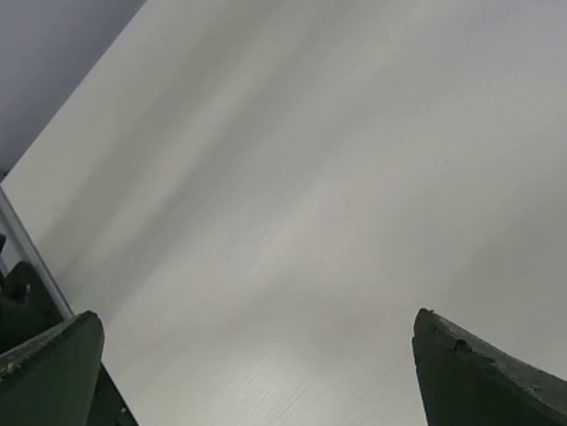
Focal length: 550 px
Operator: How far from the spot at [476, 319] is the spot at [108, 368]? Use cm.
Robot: about 31.3 cm
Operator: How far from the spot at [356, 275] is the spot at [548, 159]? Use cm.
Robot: about 14.7 cm
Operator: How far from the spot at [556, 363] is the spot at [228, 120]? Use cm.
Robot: about 34.4 cm
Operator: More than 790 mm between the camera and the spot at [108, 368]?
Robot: no
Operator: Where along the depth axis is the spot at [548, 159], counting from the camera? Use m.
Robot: about 0.361 m
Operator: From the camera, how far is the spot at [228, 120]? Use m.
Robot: about 0.522 m
